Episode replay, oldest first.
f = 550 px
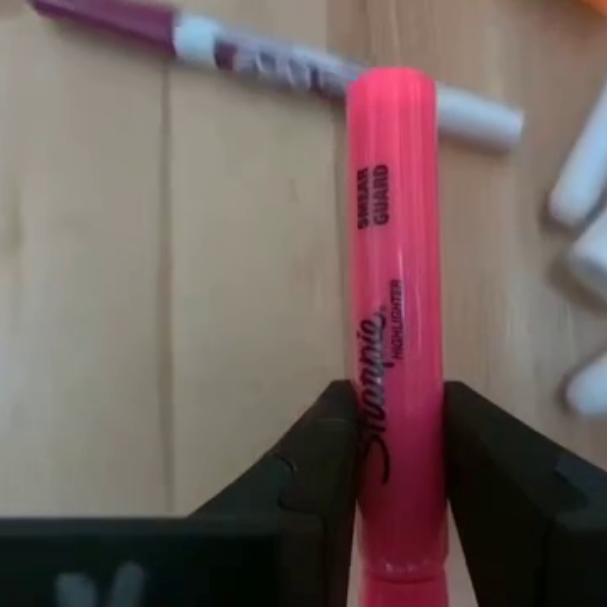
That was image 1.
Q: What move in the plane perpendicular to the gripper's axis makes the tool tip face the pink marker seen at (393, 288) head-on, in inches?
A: Left by 0.1 inches and up by 1.0 inches
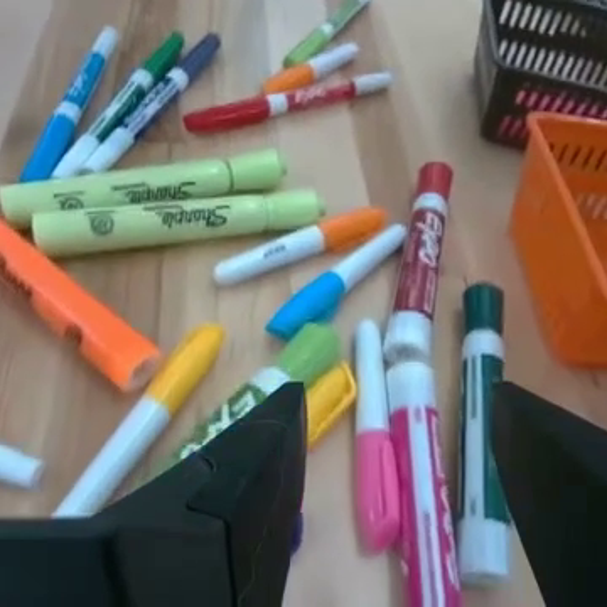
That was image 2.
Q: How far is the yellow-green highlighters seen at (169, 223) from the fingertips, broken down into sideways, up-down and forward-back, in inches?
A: Left by 3.3 inches, up by 0.3 inches and forward by 5.0 inches
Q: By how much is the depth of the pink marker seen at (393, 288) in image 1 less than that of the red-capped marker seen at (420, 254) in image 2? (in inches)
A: 5.6 inches
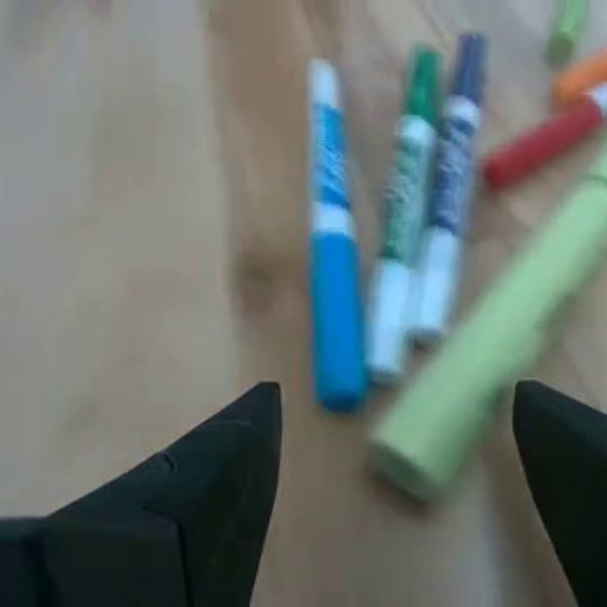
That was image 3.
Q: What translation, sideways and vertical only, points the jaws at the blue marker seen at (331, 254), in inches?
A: Left by 0.6 inches and up by 0.7 inches
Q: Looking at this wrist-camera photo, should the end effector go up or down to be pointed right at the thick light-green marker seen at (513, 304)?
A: Up
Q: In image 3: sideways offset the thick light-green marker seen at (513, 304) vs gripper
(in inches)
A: Right by 1.1 inches
